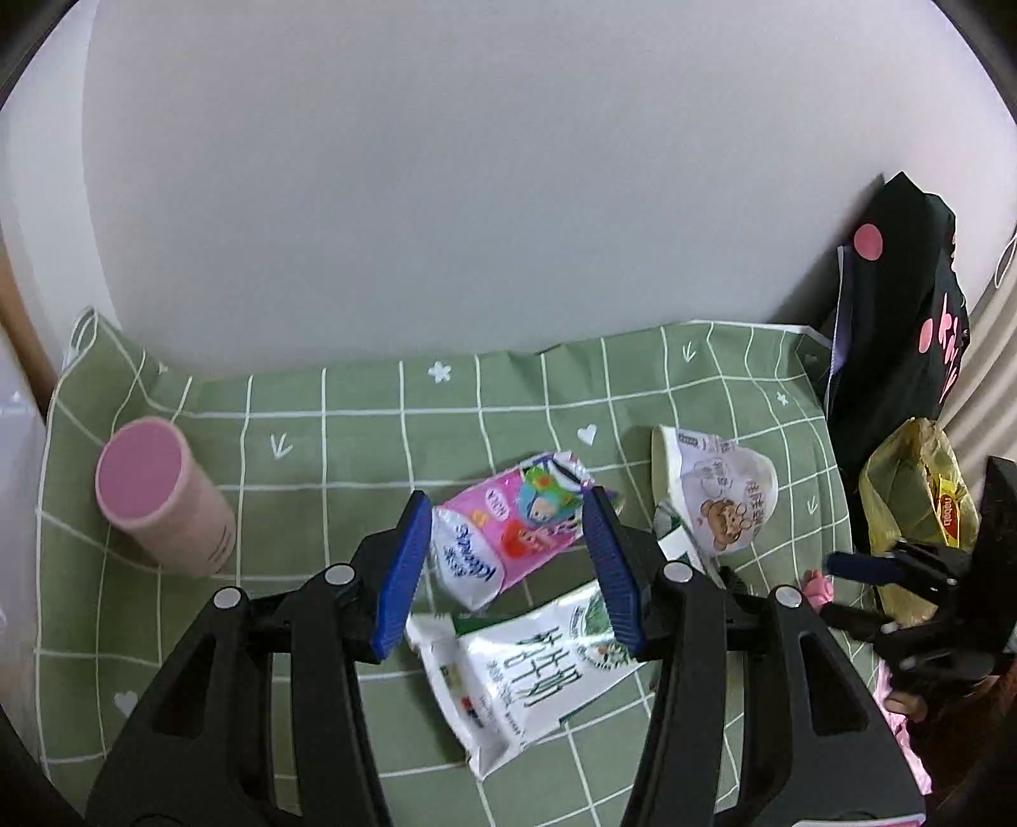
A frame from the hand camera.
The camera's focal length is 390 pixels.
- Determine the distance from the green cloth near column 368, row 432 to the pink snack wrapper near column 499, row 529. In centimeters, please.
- 9.6 centimeters
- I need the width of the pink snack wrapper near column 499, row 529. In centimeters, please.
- 5.5 centimeters
